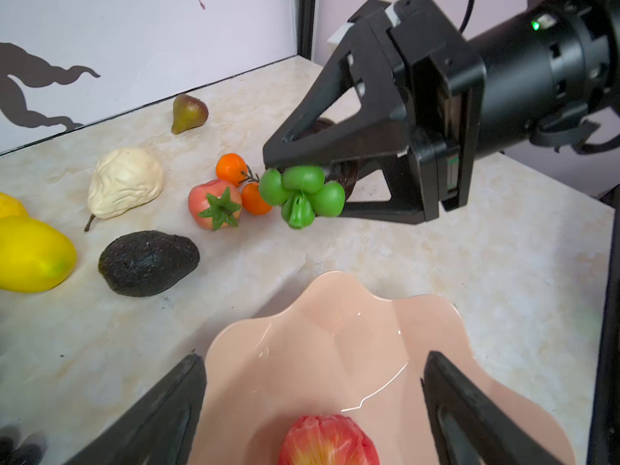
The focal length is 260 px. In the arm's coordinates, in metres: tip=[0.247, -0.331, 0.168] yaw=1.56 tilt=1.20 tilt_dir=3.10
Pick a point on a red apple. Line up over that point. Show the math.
Red apple: pixel (327, 441)
Where the gripper would land: (297, 416)
Offset right in the image ≈ 0.016 m
Offset up in the image ≈ -0.013 m
Image right, in the arm's axes = (cos(yaw), sin(yaw)) = (cos(1.56), sin(1.56)) = (0.011, 1.000)
Image up, in the arm's axes = (-sin(yaw), cos(yaw)) = (-1.000, 0.011)
Move = offset right × image right + offset up × image up = 0.016 × (0.011, 1.000) + (-0.013) × (-1.000, 0.011) = (0.013, 0.016) m
Target = tip + move = (0.247, -0.331) + (0.013, 0.016) = (0.260, -0.315) m
Length of the move = √(0.013² + 0.016²) = 0.021 m
Lined up before moving (within 0.02 m)? 0.021 ≥ 0.02, so no
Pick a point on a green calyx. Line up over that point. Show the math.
Green calyx: pixel (301, 192)
Where the gripper would land: (297, 416)
Offset right in the image ≈ -0.005 m
Offset up in the image ≈ 0.085 m
Image right, in the arm's axes = (cos(yaw), sin(yaw)) = (cos(1.56), sin(1.56)) = (0.011, 1.000)
Image up, in the arm's axes = (-sin(yaw), cos(yaw)) = (-1.000, 0.011)
Move = offset right × image right + offset up × image up = -0.005 × (0.011, 1.000) + 0.085 × (-1.000, 0.011) = (-0.085, -0.004) m
Target = tip + move = (0.247, -0.331) + (-0.085, -0.004) = (0.162, -0.335) m
Length of the move = √((-0.085)² + (-0.004)²) = 0.085 m
Lined up before moving (within 0.02 m)? 0.085 ≥ 0.02, so no
